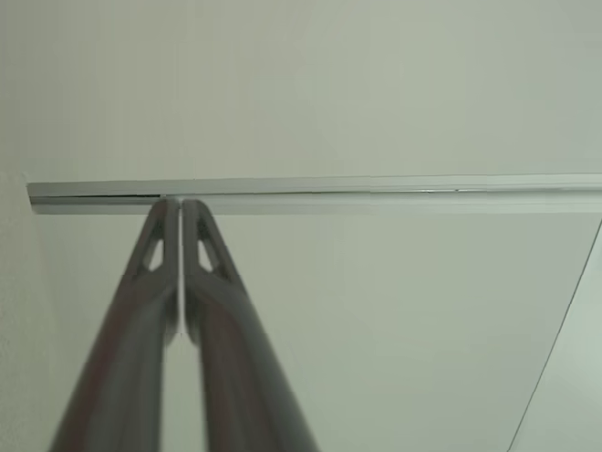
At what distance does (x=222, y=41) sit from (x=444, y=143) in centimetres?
33.7

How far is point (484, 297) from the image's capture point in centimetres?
80.0

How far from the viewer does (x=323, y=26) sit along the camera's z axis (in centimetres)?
57.3

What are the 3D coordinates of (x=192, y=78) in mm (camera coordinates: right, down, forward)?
(-153, -213, 618)

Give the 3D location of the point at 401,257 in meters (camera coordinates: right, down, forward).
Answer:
(0.150, 0.047, 0.748)

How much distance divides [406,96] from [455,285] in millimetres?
323

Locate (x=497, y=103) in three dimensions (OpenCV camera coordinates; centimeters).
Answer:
(25.5, -16.3, 64.6)

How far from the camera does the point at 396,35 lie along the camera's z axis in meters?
0.582

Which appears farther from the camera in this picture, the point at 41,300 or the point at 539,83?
the point at 539,83

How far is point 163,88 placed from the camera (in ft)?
2.027

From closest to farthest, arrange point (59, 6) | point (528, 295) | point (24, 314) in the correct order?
point (24, 314) → point (59, 6) → point (528, 295)

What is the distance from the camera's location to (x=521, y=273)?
79.0cm

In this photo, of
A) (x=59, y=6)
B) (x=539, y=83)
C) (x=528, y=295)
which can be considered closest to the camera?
(x=59, y=6)

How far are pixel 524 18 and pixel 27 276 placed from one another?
634mm

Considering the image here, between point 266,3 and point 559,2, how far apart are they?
35.5 cm

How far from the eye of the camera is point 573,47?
0.623 meters

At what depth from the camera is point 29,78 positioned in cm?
57.6

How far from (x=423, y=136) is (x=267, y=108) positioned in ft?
0.704

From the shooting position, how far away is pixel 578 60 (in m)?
0.633

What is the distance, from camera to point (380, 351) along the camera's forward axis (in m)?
0.818

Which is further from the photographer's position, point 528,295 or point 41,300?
point 528,295

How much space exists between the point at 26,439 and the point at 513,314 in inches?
29.09

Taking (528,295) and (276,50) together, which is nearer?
(276,50)
